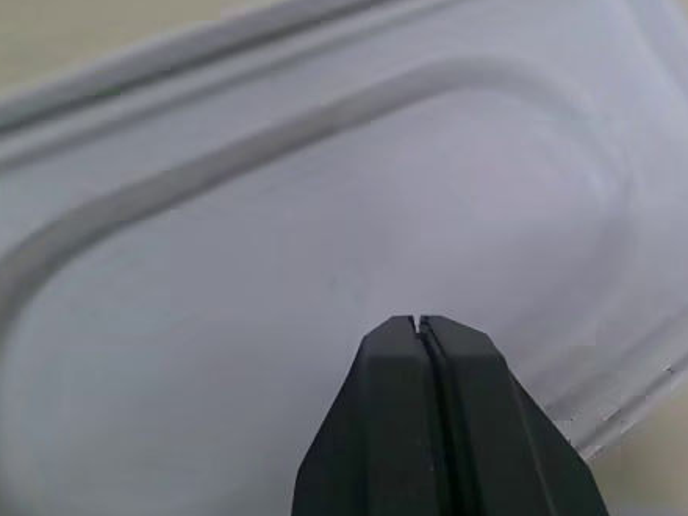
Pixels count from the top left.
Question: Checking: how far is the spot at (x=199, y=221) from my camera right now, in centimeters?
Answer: Close to 9.8 cm.

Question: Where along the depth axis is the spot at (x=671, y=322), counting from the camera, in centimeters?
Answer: I'd say 12.2 cm.

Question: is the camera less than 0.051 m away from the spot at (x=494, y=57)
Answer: No.

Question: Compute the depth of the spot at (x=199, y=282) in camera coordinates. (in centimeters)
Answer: Close to 9.6 cm.

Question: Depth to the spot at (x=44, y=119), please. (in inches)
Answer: It's 3.6 in away.

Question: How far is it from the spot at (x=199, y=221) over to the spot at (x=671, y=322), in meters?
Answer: I get 0.094 m.

